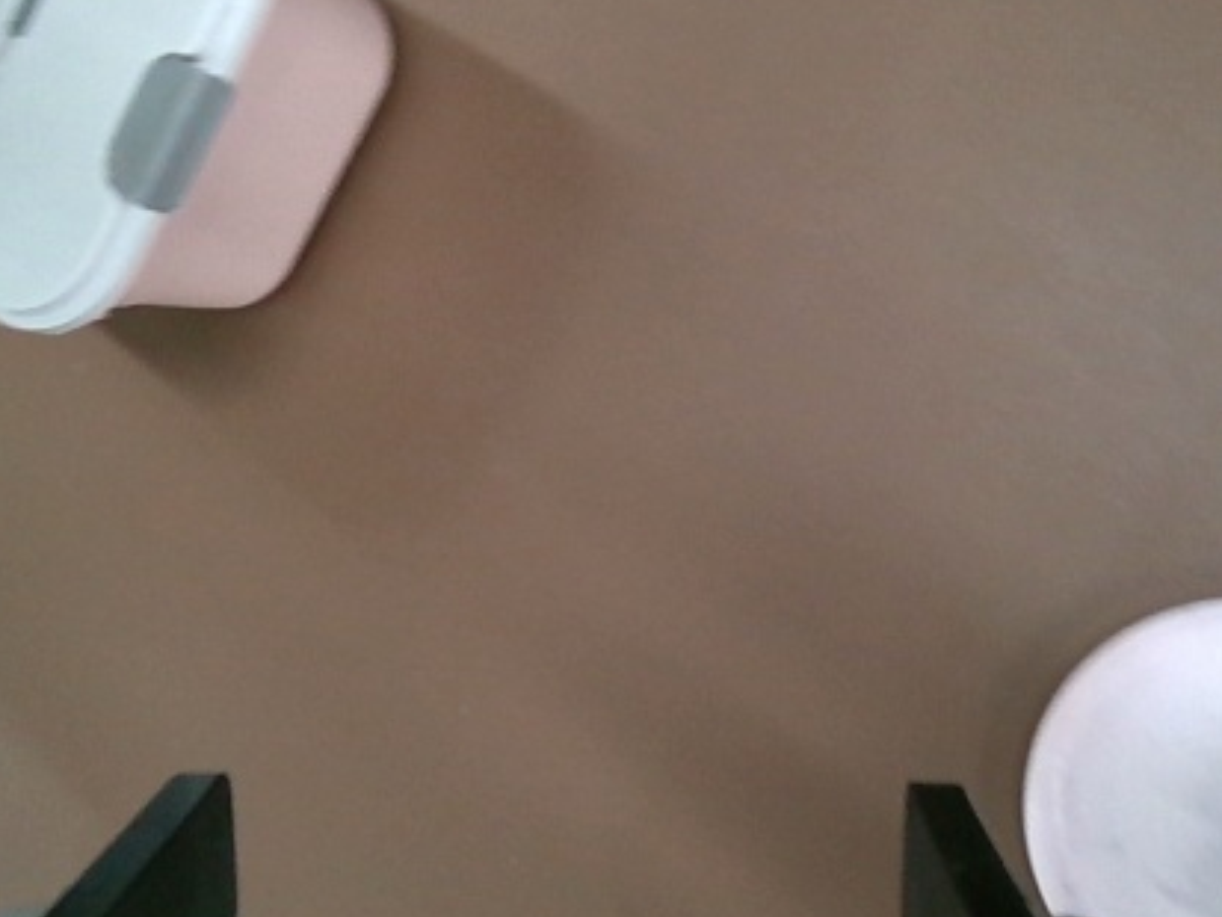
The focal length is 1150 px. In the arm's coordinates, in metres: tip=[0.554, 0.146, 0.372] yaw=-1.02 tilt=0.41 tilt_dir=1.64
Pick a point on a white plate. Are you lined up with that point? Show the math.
White plate: at (1176, 740)
Where the gripper would land: (927, 575)
Gap right in the image ≈ 0.099 m
Gap up in the image ≈ -0.066 m
Image right, in the arm's axes = (cos(yaw), sin(yaw)) = (cos(-1.02), sin(-1.02)) = (0.523, -0.852)
Image up, in the arm's axes = (-sin(yaw), cos(yaw)) = (0.852, 0.523)
Move = gap right × image right + gap up × image up = 0.099 × (0.523, -0.852) + (-0.066) × (0.852, 0.523) = (-0.004, -0.119) m
New position = tip + move = (0.554, 0.146) + (-0.004, -0.119) = (0.550, 0.027) m
Distance to move = √((-0.004)² + (-0.119)²) = 0.119 m
Lined up (within 0.02 m)? 0.119 ≥ 0.02, so no
